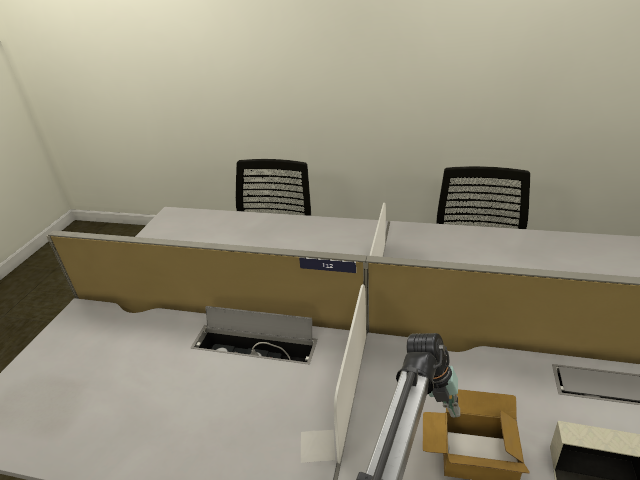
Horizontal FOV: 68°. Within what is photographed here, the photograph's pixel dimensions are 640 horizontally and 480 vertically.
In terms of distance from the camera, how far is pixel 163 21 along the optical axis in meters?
2.99

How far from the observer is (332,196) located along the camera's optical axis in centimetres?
342.6

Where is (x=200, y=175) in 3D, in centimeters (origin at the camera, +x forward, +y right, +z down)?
(358.7, -90.9, -49.0)

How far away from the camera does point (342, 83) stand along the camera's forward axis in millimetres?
2953

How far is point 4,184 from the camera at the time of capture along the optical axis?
3448 mm

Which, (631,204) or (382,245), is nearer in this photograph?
(382,245)

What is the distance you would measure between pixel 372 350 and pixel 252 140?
2.09 meters

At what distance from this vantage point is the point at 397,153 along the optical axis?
10.264 ft

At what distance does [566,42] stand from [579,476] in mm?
2239

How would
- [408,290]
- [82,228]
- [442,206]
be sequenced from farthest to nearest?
1. [82,228]
2. [442,206]
3. [408,290]

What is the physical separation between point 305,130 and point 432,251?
145.6 cm

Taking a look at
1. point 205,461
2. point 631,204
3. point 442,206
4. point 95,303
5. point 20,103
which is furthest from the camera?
point 20,103

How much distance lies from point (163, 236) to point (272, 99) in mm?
1262

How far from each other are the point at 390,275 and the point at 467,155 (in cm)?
173.7

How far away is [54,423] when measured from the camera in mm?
1494

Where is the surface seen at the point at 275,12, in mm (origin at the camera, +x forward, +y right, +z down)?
(2809, -265, -1355)

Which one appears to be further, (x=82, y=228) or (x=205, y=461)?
(x=82, y=228)

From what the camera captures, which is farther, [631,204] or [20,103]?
[20,103]

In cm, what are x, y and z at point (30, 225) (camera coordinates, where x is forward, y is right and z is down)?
(369.9, -227.0, -11.4)

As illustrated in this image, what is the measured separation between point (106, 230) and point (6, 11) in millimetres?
1685

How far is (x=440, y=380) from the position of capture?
1.13 metres

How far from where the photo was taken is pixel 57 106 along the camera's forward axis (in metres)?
3.53

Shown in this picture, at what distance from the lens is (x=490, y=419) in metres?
1.30
